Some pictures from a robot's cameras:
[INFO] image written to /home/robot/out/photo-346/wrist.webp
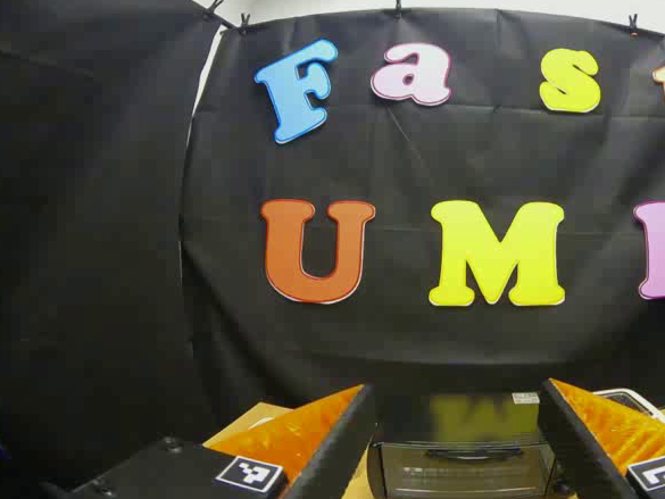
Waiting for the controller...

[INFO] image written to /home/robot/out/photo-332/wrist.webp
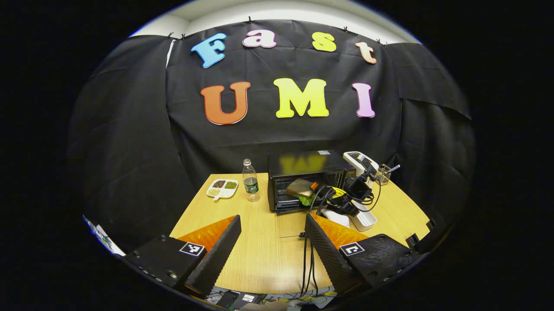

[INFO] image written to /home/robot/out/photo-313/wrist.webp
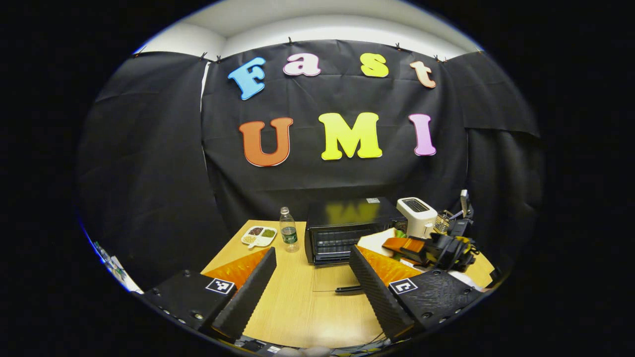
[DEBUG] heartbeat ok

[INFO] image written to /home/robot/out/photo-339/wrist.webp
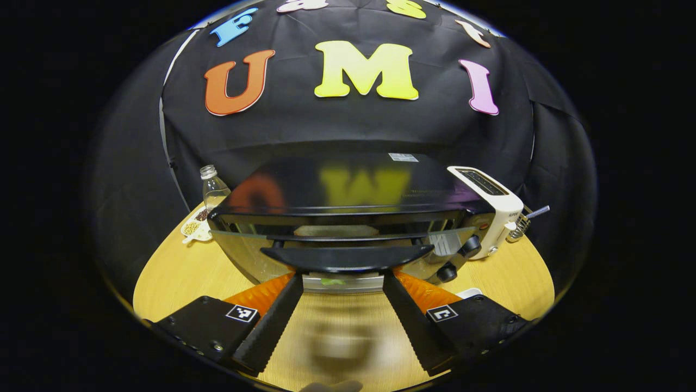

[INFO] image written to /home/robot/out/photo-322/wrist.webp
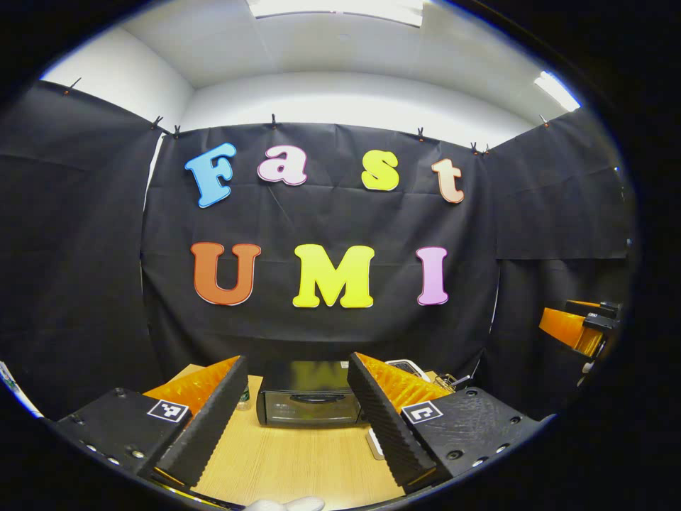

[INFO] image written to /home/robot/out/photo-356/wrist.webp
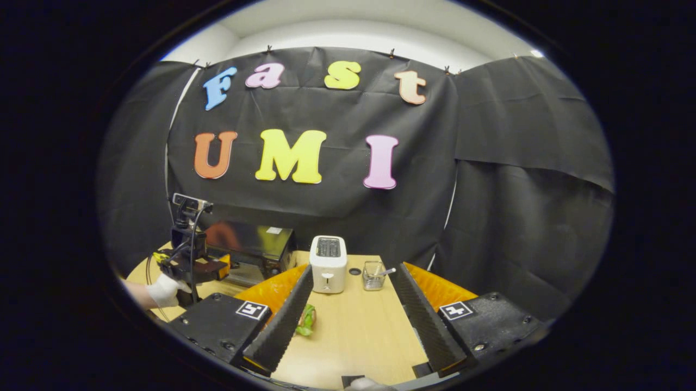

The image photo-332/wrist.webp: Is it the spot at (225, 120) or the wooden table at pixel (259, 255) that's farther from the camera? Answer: The spot at (225, 120)
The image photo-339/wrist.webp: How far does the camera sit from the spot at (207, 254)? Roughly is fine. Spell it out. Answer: Twenty-nine centimetres
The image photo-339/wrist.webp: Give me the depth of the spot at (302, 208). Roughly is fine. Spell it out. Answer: Fifteen centimetres
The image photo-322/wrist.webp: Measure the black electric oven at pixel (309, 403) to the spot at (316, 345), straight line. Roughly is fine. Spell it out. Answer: Forty-three centimetres
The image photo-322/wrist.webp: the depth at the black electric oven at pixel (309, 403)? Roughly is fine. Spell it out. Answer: Forty-three centimetres
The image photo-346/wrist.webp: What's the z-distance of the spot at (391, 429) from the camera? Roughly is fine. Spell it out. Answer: Forty-eight centimetres
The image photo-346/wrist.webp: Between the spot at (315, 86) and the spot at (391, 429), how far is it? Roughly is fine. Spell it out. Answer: Ninety-five centimetres
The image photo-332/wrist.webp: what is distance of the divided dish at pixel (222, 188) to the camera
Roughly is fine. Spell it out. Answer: Sixty-four centimetres
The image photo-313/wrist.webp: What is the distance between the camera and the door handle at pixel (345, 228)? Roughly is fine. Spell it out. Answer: Forty-three centimetres
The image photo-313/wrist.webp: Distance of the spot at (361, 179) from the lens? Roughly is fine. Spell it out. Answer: Eighty-three centimetres
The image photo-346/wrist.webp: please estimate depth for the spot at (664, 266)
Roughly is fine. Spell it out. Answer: Sixty-two centimetres
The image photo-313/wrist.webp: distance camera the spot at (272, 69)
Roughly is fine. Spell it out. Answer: Sixty-nine centimetres
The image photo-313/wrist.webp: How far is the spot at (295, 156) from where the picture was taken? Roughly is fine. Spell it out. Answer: Eighty-two centimetres
